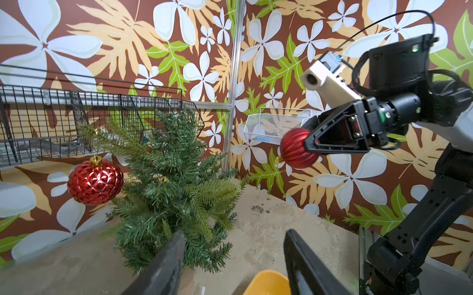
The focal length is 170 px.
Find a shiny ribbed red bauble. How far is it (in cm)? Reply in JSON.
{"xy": [294, 150], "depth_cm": 23.1}
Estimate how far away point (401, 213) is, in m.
0.61
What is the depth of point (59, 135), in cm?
44.1
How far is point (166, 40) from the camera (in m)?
0.61
